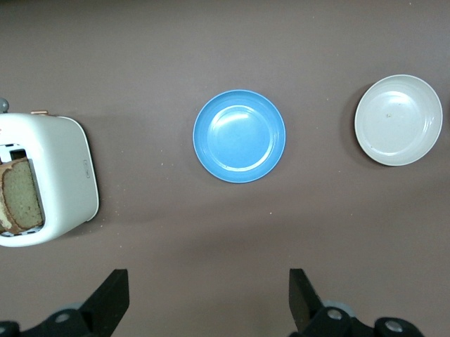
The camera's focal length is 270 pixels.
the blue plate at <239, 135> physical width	198 mm
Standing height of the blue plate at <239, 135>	19 mm
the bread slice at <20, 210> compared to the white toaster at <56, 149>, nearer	the bread slice
